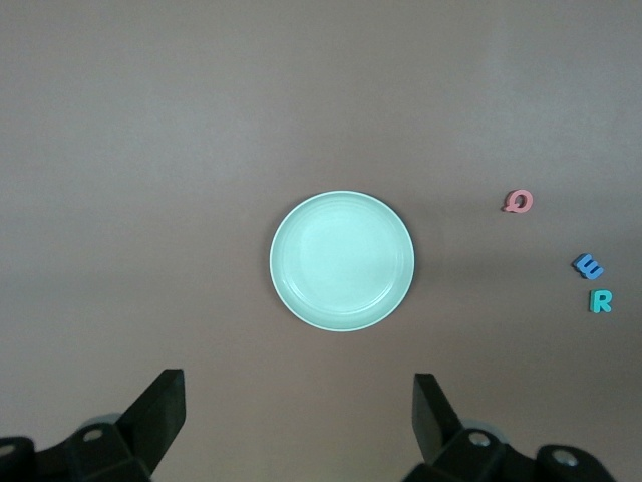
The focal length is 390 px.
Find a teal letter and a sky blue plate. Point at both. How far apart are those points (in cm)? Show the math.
Teal letter: at (600, 296), depth ≈ 56.5 cm
Sky blue plate: at (342, 253), depth ≈ 55.6 cm
Difference in the image plane ≈ 38.4 cm
Depth difference = 56.5 − 55.6 = 0.9 cm
Total distance = √(difference in the image plane² + depth difference²) = √(38.4² + 0.9²) = 38.4 cm
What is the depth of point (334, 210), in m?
0.543
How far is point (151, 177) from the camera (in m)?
0.542
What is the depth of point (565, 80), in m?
0.512
